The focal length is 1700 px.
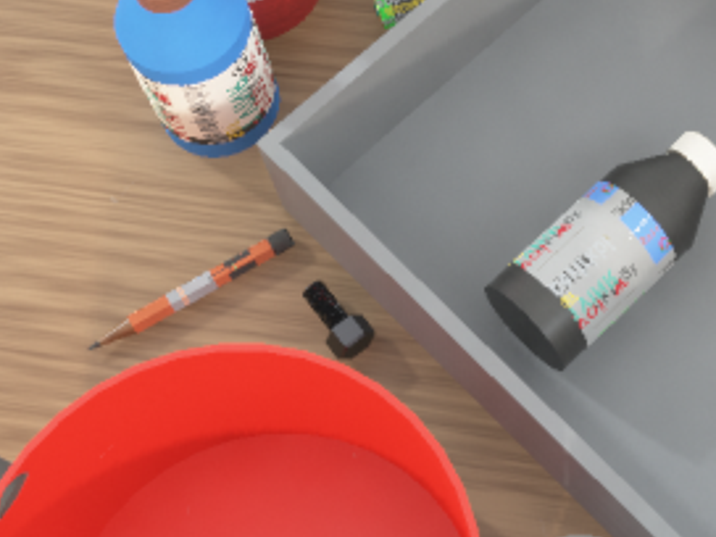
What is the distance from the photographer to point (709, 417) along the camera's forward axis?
774 millimetres

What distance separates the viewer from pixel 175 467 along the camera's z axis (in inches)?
31.46

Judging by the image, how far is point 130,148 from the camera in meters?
0.866

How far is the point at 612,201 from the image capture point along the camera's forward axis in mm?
764
